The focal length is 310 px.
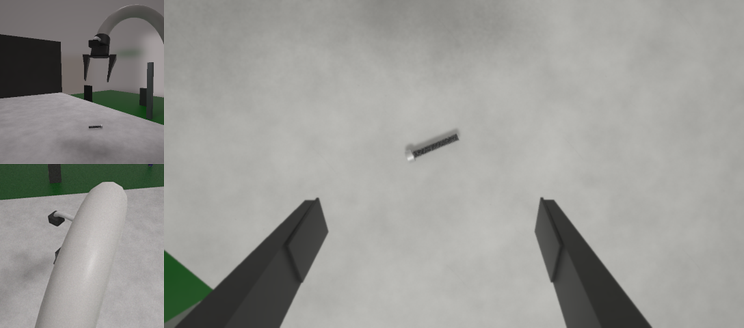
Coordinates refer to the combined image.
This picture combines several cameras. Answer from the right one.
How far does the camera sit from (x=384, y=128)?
29.0 cm

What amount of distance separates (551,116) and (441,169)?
4.67 inches

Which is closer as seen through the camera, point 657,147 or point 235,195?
point 235,195

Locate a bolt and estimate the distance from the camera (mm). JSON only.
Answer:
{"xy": [428, 148], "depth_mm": 284}

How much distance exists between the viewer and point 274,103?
0.284 m

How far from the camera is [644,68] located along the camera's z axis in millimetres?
303

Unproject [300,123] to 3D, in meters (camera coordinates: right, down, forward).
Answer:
(-0.143, -0.039, 0.286)

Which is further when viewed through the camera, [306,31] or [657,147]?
[657,147]

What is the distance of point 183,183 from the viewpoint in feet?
0.925

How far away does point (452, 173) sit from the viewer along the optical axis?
0.295m

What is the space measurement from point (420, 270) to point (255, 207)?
16.5 cm

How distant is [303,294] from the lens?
0.291 meters

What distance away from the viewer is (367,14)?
0.939ft

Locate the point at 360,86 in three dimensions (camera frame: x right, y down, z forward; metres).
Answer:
(-0.088, -0.073, 0.288)

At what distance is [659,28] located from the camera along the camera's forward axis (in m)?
0.302

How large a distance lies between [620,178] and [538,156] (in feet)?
0.281

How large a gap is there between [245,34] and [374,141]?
0.152m
